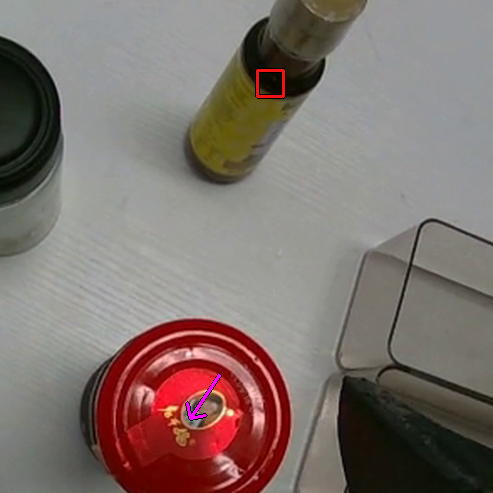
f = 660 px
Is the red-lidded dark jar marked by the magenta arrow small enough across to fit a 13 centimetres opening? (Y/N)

Y

